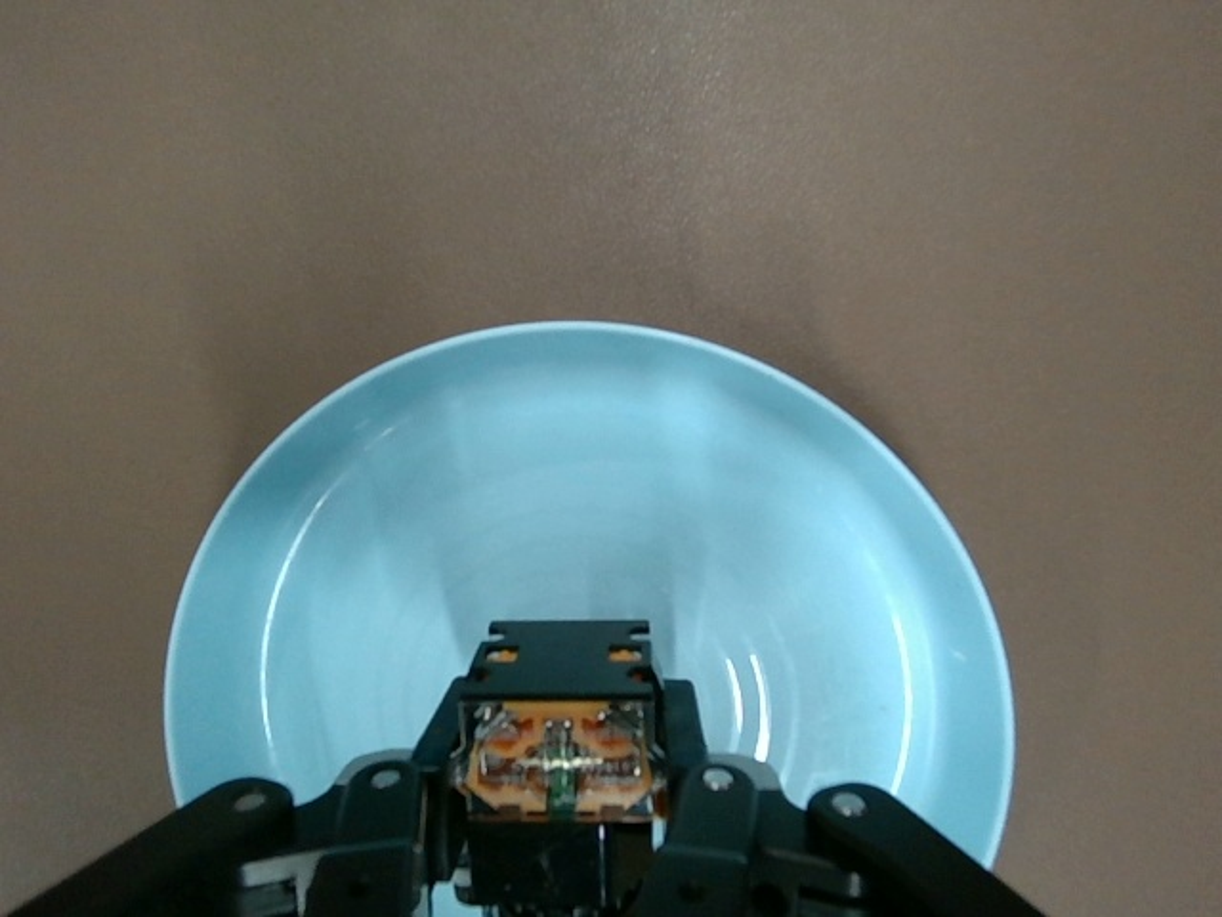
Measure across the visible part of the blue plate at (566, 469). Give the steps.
Real size ≈ 16.8 cm
Edge pixels: (201, 548), (989, 608)
Apparent size = √((989 - 201)² + (608 - 548)²) = 790 px
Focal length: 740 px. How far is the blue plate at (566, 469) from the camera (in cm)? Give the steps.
Depth = focal length · real size / apparent size = 740 · 16.8 / 790 = 15.7 cm
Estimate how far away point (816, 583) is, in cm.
16.9
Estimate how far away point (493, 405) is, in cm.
16.5
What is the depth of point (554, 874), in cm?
12.7
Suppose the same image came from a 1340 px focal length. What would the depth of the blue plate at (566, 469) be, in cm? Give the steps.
Depth = focal length · real size / apparent size = 1340 · 16.8 / 790 = 28.5 cm
